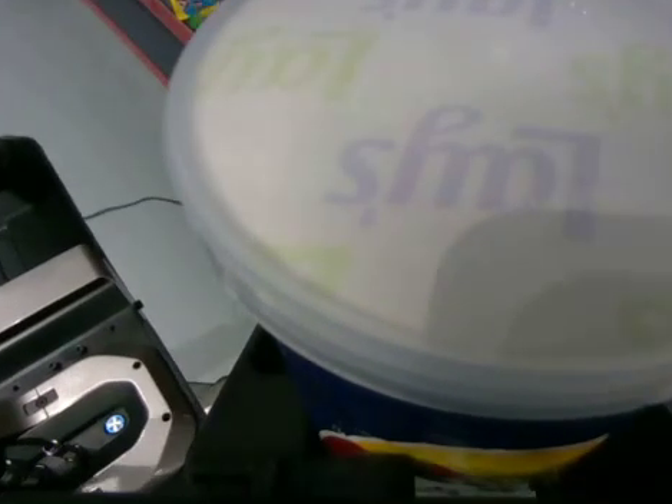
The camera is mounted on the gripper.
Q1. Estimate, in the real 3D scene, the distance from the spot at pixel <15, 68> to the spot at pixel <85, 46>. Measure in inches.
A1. 11 inches

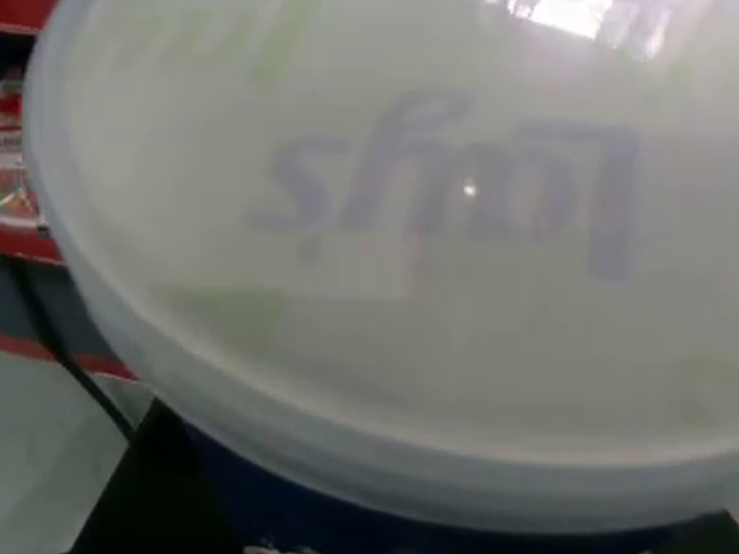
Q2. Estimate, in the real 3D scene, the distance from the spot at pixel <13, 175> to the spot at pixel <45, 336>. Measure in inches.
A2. 18 inches

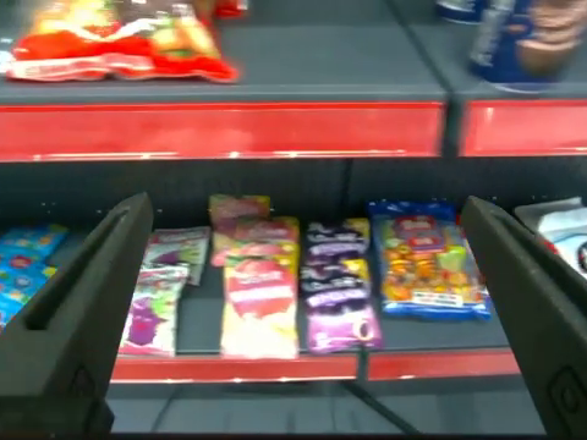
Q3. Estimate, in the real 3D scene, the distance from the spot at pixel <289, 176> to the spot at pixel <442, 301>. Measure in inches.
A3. 13 inches

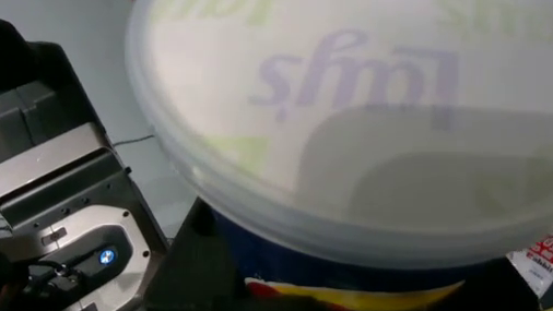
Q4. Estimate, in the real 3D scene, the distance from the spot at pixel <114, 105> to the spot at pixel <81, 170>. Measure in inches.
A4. 44 inches

